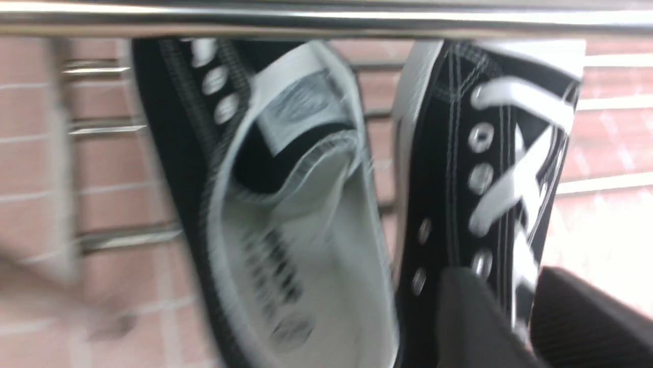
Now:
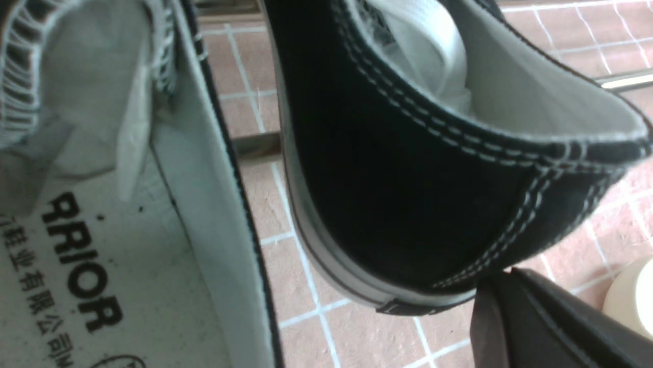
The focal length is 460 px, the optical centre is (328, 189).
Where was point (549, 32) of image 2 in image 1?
[614, 121]
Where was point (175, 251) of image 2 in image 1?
[331, 268]
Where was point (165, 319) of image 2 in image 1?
[324, 306]
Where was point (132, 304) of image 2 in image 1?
[308, 295]
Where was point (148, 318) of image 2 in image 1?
[316, 304]
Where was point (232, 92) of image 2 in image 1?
hidden
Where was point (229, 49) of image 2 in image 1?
hidden
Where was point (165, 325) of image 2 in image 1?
[325, 310]
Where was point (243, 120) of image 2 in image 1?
hidden
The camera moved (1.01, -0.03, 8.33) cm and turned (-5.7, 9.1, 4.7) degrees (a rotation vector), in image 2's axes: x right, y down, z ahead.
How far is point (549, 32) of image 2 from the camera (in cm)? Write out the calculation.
Same point in image 1: (614, 121)
Lens distortion: small
Corrected for the turn = (614, 121) rotated by (5.7, -9.1, -4.7) degrees = (518, 62)
Parallax in x = 518 - 549 = -31 px
Pixels from centre = 518 - 328 = 190 px
Depth = (focal length * move right - pixels from centre * move ahead) / parallax = (460 * 1.01 - 190 * 8.33) / (-31) = (464.6 - 1582.7) / (-31) = -1118.1 / (-31) = 36.1 cm
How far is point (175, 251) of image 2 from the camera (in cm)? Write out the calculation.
Same point in image 1: (331, 268)
Lens distortion: small
Corrected for the turn = (331, 268) rotated by (5.7, -9.1, -4.7) degrees = (262, 225)
Parallax in x = 262 - 175 = 87 px
Pixels from centre = 262 - 328 = -66 px
Depth = (focal length * move right - pixels from centre * move ahead) / parallax = (460 * 1.01 - (-66) * 8.33) / 87 = (464.6 - (-549.78)) / 87 = 1014.38 / 87 = 11.7 cm
